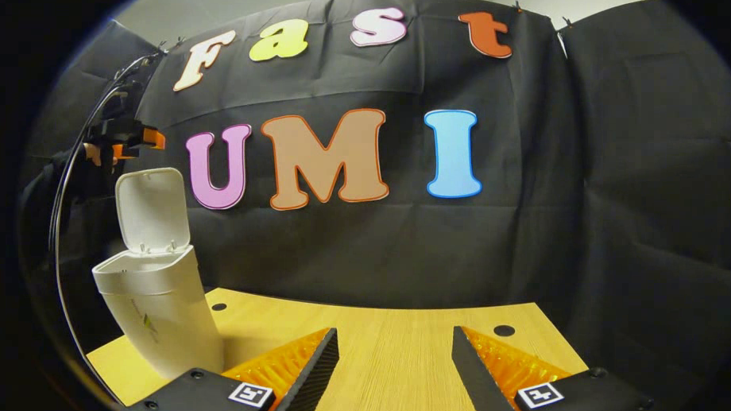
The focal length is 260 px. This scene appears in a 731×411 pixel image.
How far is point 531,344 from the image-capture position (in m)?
0.417

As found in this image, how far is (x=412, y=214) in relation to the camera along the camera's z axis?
0.728 metres

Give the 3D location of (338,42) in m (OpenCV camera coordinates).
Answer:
(-0.108, -0.647, 0.742)

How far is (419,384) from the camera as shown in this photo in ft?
1.169

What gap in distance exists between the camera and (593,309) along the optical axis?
0.558 metres

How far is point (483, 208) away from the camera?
2.287 feet

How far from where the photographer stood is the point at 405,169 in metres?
0.722

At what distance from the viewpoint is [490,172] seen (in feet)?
2.260

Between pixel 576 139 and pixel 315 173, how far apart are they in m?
0.861

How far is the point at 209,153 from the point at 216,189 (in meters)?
0.149

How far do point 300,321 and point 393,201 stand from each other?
0.460 metres

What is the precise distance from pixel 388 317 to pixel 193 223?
77.1 cm

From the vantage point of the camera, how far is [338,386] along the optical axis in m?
0.361

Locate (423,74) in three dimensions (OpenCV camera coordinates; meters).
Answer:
(0.164, -0.463, 0.698)

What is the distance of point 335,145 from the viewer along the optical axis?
737mm

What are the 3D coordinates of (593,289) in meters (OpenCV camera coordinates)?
(0.758, 0.290, 0.577)

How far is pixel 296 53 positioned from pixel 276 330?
98.3 centimetres

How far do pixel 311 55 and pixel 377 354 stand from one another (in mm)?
1010
